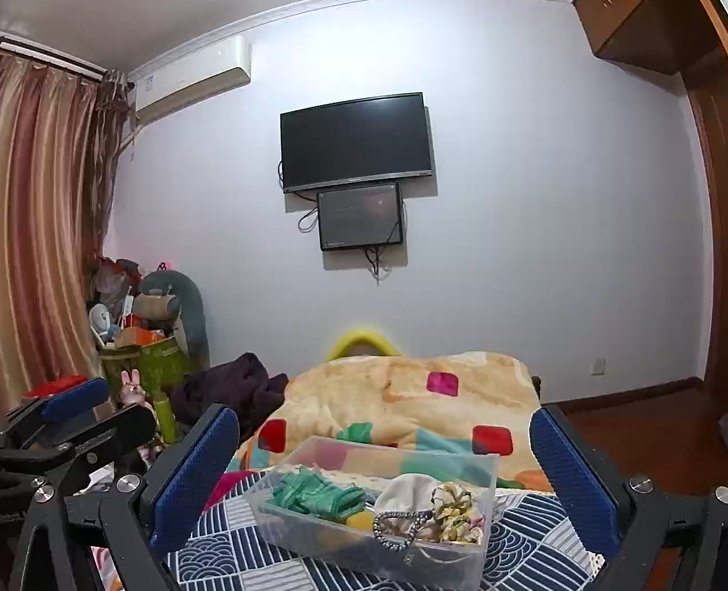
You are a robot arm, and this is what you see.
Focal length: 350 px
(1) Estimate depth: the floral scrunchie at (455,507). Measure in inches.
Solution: 11
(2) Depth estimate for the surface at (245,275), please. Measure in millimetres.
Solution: 1788
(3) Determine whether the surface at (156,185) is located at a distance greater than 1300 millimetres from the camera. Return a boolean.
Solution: true
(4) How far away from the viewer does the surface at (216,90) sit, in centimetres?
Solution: 170
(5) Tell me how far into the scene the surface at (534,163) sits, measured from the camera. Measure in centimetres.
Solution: 149
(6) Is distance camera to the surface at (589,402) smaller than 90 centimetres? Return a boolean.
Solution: false
